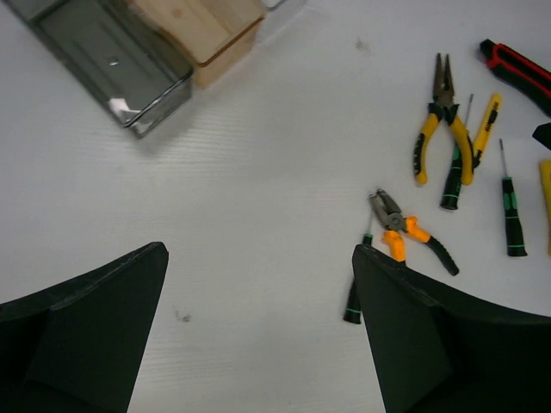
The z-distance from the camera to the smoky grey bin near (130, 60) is 31.9 centimeters.
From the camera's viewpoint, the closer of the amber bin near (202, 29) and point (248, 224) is the amber bin near (202, 29).
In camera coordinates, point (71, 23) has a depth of 30.8 centimeters.
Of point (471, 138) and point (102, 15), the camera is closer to point (102, 15).
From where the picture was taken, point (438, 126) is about 39.6 centimeters away.
